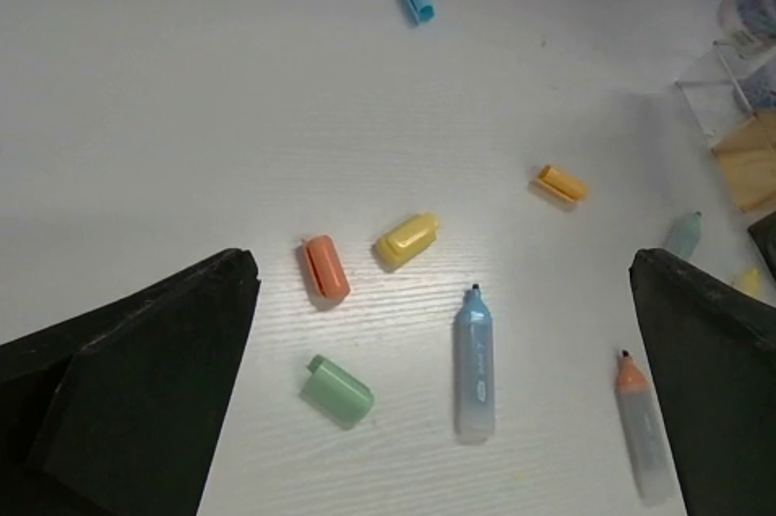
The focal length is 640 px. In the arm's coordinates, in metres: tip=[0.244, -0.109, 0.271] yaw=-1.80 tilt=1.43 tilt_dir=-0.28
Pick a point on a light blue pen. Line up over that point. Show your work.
Light blue pen: pixel (474, 364)
Where the gripper would land: (281, 437)
Gap right in the image: about 0.117 m
Gap up in the image: about 0.052 m
Image right, in the arm's axes = (cos(yaw), sin(yaw)) = (cos(-1.80), sin(-1.80)) = (-0.227, -0.974)
Image up, in the arm's axes = (-sin(yaw), cos(yaw)) = (0.974, -0.227)
Move = gap right * image right + gap up * image up = 0.117 * (-0.227, -0.974) + 0.052 * (0.974, -0.227) = (0.024, -0.126) m
Target = tip + move = (0.244, -0.109) + (0.024, -0.126) = (0.268, -0.235) m
Distance to move = sqrt(0.024^2 + (-0.126)^2) = 0.128 m
Lined up before the move (within 0.02 m)? 0.128 >= 0.02, so no
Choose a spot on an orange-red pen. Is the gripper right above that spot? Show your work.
Orange-red pen: pixel (642, 422)
Where the gripper would land: (281, 437)
Gap right in the image: about 0.250 m
Gap up in the image: about 0.024 m
Image right, in the arm's axes = (cos(yaw), sin(yaw)) = (cos(-1.80), sin(-1.80)) = (-0.227, -0.974)
Image up, in the arm's axes = (-sin(yaw), cos(yaw)) = (0.974, -0.227)
Move = gap right * image right + gap up * image up = 0.250 * (-0.227, -0.974) + 0.024 * (0.974, -0.227) = (-0.033, -0.249) m
Target = tip + move = (0.244, -0.109) + (-0.033, -0.249) = (0.211, -0.358) m
Distance to move = sqrt((-0.033)^2 + (-0.249)^2) = 0.251 m
Lined up (within 0.02 m)? 0.251 >= 0.02, so no
